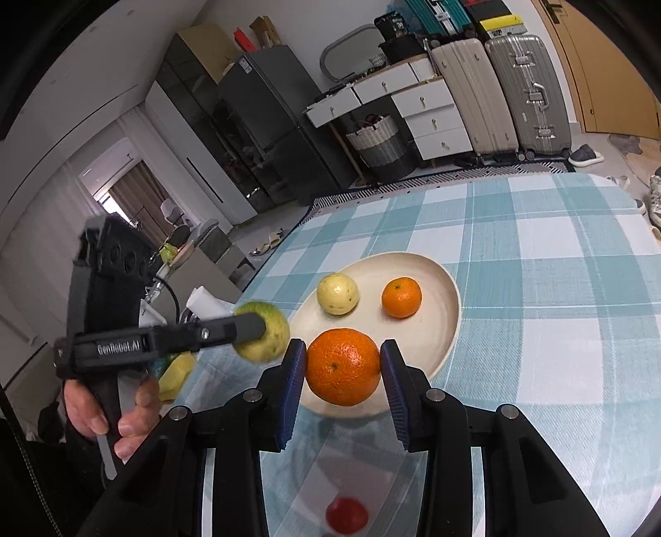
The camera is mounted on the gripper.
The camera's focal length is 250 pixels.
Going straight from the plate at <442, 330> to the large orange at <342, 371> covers 5.4 in.
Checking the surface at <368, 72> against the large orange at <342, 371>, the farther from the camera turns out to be the surface at <368, 72>.
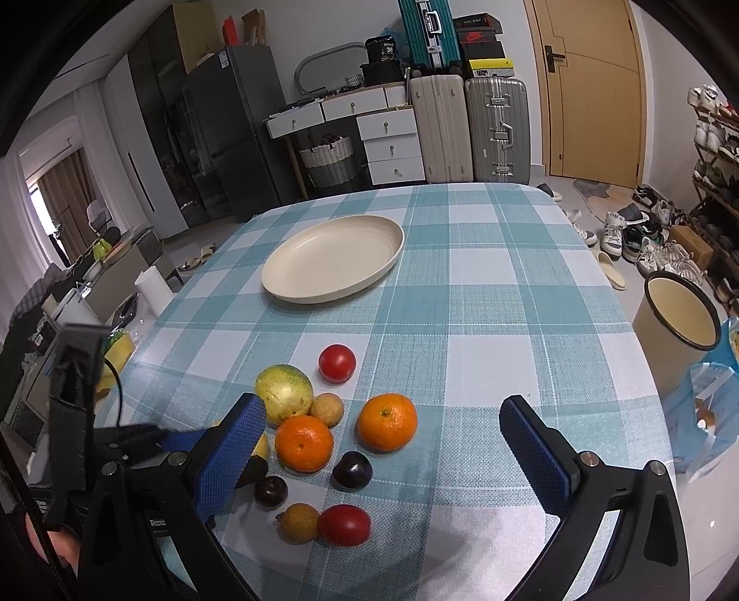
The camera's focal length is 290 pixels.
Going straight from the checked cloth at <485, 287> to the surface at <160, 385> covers 16.6 in.
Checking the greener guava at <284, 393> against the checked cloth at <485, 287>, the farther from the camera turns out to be the checked cloth.
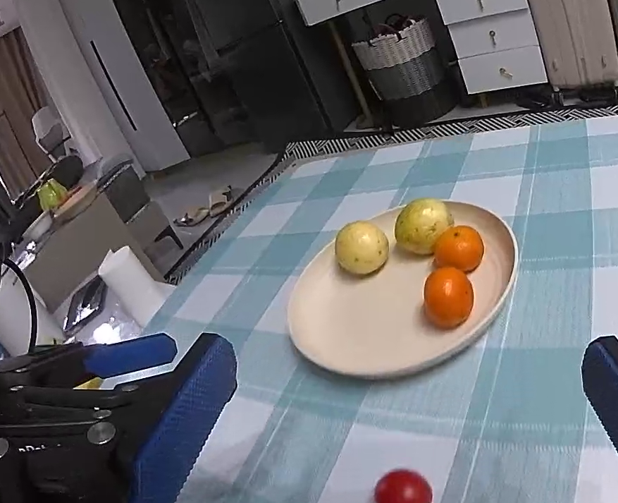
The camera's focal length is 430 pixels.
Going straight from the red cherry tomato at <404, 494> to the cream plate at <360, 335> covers 6.1 in.
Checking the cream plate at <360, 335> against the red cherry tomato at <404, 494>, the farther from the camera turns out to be the cream plate.
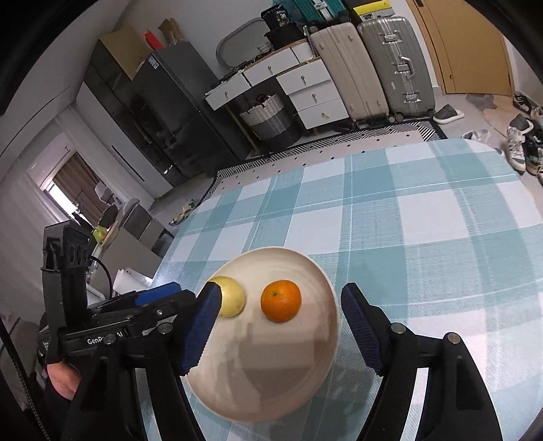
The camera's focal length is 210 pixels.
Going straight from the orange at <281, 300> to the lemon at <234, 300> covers 2.6 in.
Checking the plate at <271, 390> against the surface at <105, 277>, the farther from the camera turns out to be the surface at <105, 277>.
